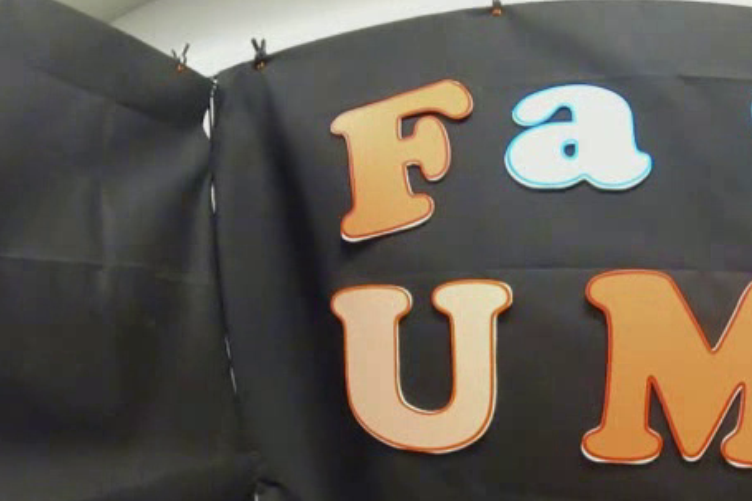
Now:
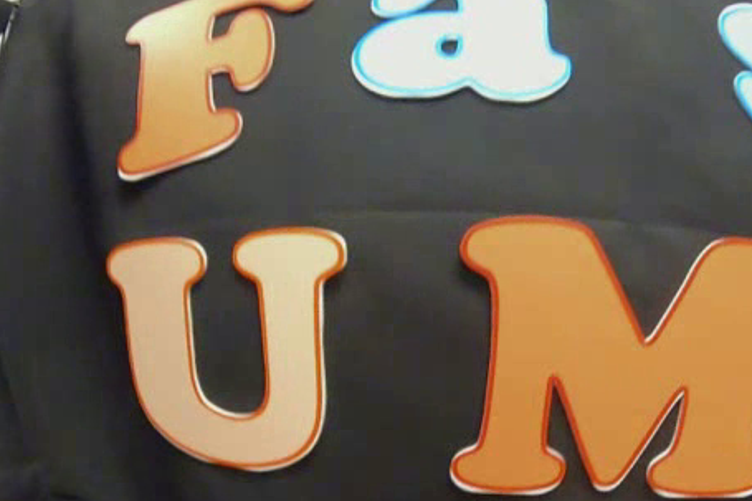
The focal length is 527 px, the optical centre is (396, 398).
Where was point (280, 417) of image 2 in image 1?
[460, 412]
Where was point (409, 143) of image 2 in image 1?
[548, 220]
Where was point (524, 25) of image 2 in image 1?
[618, 130]
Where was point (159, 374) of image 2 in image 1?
[368, 383]
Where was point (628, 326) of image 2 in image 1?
[700, 341]
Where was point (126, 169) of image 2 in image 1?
[348, 233]
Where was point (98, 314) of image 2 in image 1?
[313, 339]
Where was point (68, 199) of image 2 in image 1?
[287, 248]
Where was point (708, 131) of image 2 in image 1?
[748, 199]
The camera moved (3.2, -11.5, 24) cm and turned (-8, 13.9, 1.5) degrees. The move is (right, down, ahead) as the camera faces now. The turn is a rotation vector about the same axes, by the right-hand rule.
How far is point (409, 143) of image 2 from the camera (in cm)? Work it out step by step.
Same point in image 1: (548, 220)
Lens distortion: too large to triangulate
Depth by eye ≈ 46.4 cm
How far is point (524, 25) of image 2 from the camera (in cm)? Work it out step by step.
Same point in image 1: (618, 130)
Lens distortion: too large to triangulate
Depth by eye ≈ 41.3 cm
